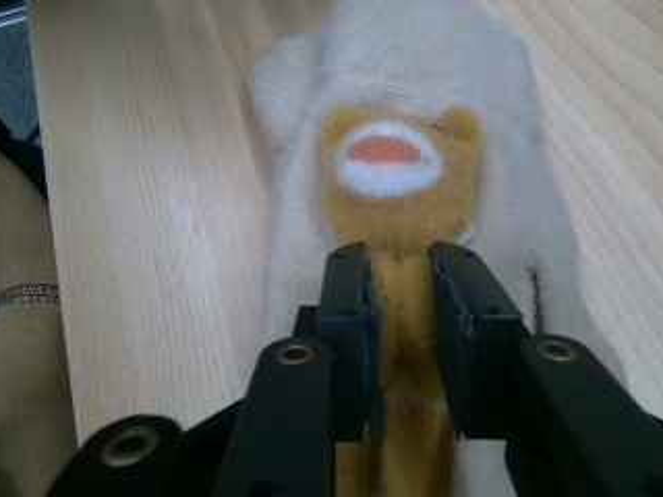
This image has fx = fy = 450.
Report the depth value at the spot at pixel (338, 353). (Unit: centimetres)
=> 7.2 centimeters
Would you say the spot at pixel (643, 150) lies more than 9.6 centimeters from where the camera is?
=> Yes
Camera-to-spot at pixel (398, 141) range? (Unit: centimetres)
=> 12.6 centimeters
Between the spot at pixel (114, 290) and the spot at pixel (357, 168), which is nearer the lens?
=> The spot at pixel (357, 168)
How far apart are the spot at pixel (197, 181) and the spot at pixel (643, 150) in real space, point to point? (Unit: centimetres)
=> 16.8 centimeters
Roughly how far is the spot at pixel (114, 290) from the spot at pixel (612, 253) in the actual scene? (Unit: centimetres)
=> 17.4 centimeters
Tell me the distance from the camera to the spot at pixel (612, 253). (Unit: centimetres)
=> 14.8 centimeters
